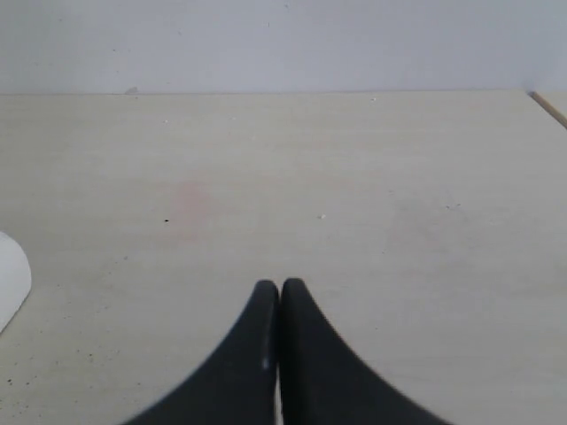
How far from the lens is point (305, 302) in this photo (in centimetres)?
10.3

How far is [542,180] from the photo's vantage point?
46.4 centimetres

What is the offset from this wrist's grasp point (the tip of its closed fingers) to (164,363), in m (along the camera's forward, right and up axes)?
(0.174, -0.078, -0.084)

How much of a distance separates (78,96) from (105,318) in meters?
0.431

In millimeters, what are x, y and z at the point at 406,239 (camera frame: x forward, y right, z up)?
(391, 111, -43)

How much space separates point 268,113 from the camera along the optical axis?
59.8 centimetres

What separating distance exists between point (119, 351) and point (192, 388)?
266 millimetres

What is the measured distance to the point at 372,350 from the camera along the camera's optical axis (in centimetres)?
30.2

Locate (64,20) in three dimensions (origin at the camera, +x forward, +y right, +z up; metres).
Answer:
(0.585, -0.289, 0.226)

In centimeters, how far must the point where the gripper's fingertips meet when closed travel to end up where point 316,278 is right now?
23.9

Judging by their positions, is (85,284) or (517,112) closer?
(85,284)

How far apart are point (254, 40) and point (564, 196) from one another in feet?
1.377

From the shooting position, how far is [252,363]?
7.6cm

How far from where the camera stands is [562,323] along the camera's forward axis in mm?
318

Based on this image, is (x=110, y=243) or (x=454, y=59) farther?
(x=454, y=59)

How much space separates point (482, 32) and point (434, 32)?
65mm

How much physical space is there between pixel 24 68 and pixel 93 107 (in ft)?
0.372

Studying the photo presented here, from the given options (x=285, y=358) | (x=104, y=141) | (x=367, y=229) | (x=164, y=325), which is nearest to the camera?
(x=285, y=358)

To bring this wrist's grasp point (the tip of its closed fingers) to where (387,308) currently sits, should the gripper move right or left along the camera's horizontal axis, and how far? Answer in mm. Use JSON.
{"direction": "right", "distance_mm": 80}

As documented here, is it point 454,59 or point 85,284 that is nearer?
point 85,284

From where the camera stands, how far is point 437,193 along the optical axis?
1.466ft

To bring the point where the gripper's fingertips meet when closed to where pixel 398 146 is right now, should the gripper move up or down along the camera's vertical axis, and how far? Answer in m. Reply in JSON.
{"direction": "up", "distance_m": 0.085}

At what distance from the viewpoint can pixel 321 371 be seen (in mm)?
74

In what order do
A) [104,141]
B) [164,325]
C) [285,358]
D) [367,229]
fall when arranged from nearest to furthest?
1. [285,358]
2. [164,325]
3. [367,229]
4. [104,141]

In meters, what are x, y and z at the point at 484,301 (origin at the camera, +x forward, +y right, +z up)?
(0.334, 0.153, -0.084)

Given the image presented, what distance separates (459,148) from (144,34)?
0.436 meters

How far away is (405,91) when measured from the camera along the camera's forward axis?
654 millimetres
